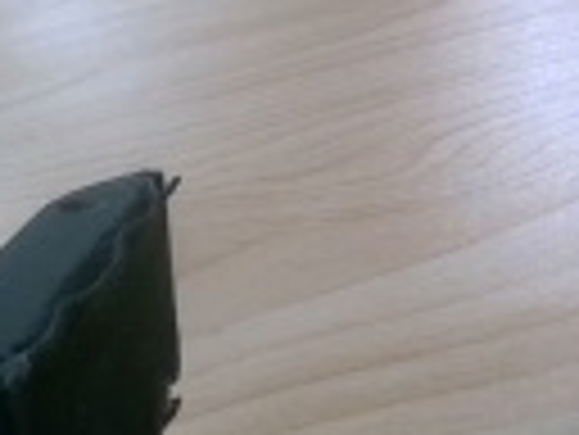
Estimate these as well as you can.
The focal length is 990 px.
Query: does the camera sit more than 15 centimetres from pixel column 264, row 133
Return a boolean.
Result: True
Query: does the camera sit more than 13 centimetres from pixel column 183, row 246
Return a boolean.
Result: True
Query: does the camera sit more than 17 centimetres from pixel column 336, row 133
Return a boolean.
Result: True
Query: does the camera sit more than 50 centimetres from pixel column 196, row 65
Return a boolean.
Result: False
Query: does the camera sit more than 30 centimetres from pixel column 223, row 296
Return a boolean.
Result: False
